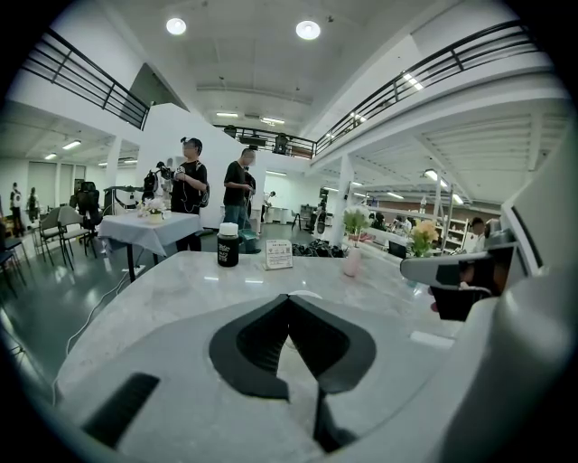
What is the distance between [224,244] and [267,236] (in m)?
3.28

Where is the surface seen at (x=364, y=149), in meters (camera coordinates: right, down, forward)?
(1.592, -1.659, 2.465)

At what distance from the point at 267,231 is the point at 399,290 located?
394.4 centimetres

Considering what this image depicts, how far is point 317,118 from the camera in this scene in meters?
4.36

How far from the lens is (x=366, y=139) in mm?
2212

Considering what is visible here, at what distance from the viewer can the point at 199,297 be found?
0.30 meters

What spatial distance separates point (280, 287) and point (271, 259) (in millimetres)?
129

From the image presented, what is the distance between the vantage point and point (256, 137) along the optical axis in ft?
15.03

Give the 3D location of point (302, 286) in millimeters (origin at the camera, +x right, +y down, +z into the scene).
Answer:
(45, 197, 437)

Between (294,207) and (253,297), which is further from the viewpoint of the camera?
(294,207)

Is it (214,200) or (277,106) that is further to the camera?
(277,106)

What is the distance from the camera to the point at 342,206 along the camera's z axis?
10.029ft

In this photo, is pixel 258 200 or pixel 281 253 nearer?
pixel 281 253

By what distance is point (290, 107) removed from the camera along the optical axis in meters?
4.67

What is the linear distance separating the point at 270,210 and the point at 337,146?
3376 mm

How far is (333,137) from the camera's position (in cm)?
402.3

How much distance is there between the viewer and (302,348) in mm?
81

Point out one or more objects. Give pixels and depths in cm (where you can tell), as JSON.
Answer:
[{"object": "white cup", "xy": [304, 293]}, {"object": "black bottle", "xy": [228, 246], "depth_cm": 46.5}, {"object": "marble table", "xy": [172, 270], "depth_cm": 37.1}, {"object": "card", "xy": [278, 253], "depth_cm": 53.6}]
